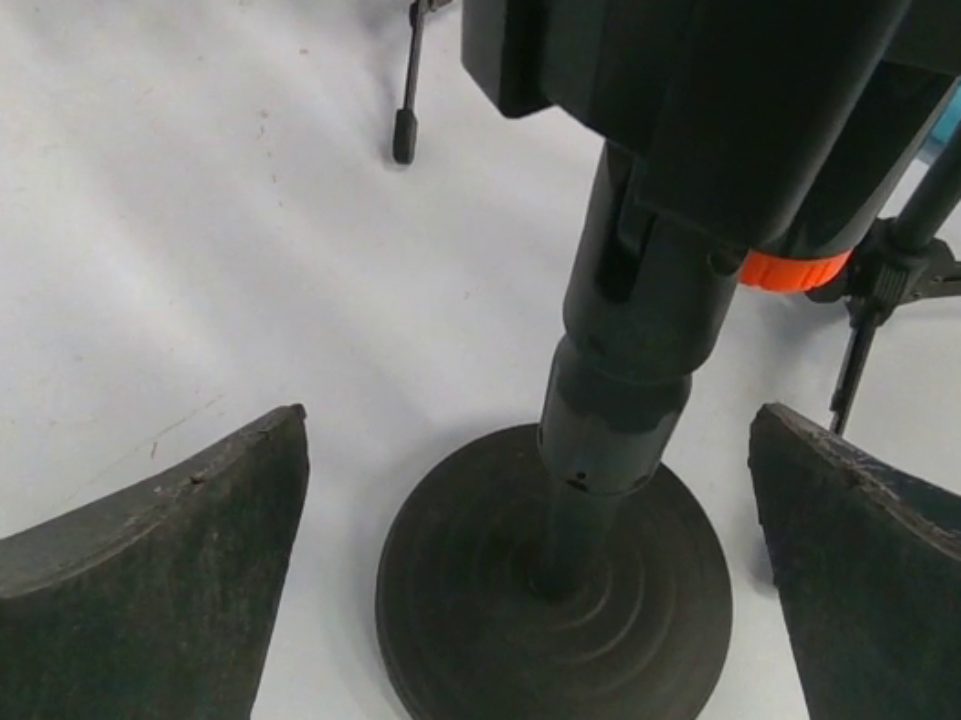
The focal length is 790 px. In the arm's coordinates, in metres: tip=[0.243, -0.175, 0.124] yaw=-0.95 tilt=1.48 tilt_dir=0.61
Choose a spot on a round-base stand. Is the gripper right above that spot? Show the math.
Round-base stand: at (539, 680)
Going straight down, the gripper lands at: (529, 426)
Offset right in the picture: about 0.006 m
Offset up in the picture: about -0.024 m
Picture right, in the arm's axes = (cos(yaw), sin(yaw)) = (cos(-0.95), sin(-0.95)) = (0.582, -0.813)
Picture up, in the arm's axes = (-sin(yaw), cos(yaw)) = (0.813, 0.582)
Move = offset right * picture right + offset up * picture up = 0.006 * (0.582, -0.813) + (-0.024) * (0.813, 0.582) = (-0.016, -0.019) m
Target = tip + move = (0.243, -0.175) + (-0.016, -0.019) = (0.227, -0.194) m
Length of the move = sqrt((-0.016)^2 + (-0.019)^2) = 0.025 m
Lined up (within 0.02 m)? 0.025 >= 0.02, so no
